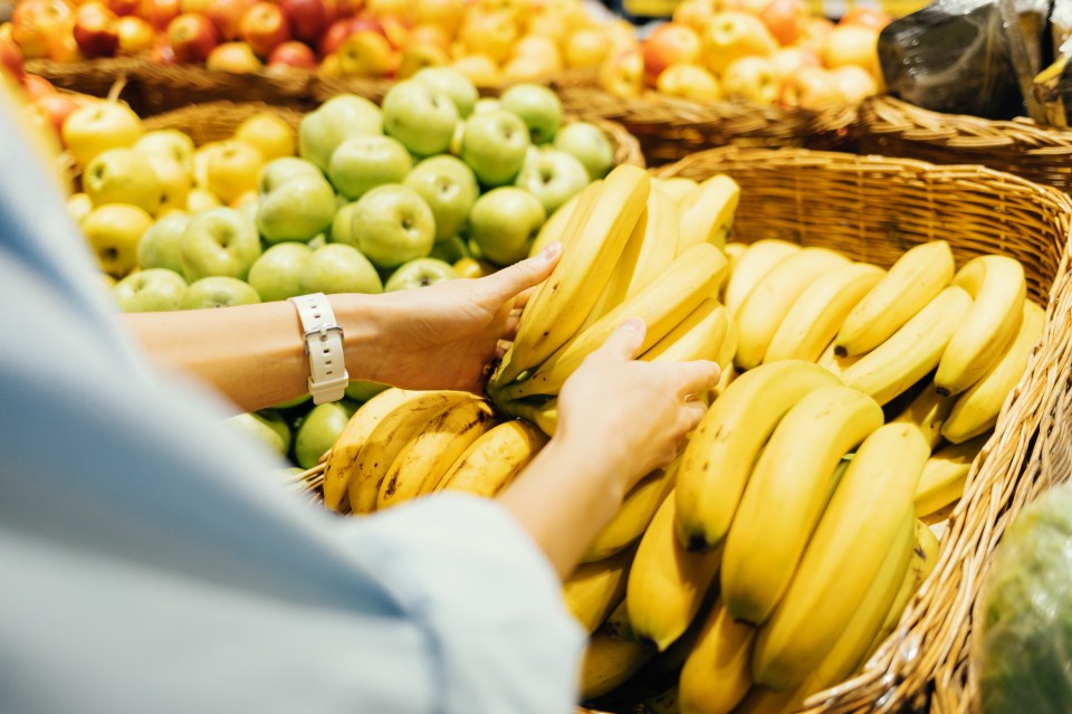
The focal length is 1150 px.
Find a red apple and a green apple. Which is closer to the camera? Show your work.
Red apple: at (669, 48), depth ≈ 127.3 cm
Green apple: at (446, 191), depth ≈ 96.2 cm
Depths: 96.2 < 127.3
Answer: green apple
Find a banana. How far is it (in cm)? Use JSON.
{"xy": [841, 555], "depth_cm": 61.6}
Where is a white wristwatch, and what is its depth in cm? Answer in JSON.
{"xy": [322, 348], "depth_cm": 74.1}
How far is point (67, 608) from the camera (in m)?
0.434
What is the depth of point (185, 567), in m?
0.444
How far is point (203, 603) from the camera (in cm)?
44.5
